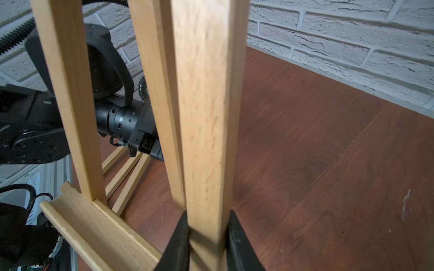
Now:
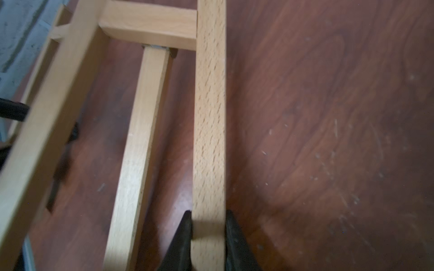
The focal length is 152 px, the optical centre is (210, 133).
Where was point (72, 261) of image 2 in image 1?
out of view
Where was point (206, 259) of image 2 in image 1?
out of view
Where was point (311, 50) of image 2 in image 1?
[260, 219]
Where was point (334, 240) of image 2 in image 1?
out of view
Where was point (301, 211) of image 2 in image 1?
out of view
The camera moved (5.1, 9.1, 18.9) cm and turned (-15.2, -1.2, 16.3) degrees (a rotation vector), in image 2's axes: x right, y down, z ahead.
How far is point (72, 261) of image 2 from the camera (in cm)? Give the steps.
Same point in image 1: out of view, so can't triangulate
Depth by eye ≈ 14.8 cm
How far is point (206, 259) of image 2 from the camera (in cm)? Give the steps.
Same point in image 1: out of view, so can't triangulate
Depth by eye ≈ 7.8 cm
